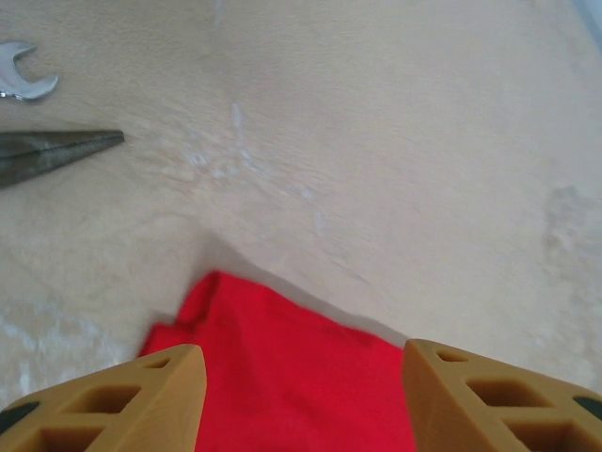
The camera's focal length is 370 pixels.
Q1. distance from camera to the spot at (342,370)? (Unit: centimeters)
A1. In this image, the depth of the spot at (342,370) is roughly 19.3 centimeters.

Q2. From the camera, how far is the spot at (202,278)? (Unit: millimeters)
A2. Seen from the camera, the spot at (202,278) lies at a depth of 161 millimeters.

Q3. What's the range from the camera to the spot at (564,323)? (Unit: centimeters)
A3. The distance from the camera to the spot at (564,323) is 32.5 centimeters.

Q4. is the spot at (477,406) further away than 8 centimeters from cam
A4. No.

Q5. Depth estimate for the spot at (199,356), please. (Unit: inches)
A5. The z-distance from the camera to the spot at (199,356) is 3.6 inches.

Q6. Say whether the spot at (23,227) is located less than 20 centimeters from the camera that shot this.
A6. Yes.

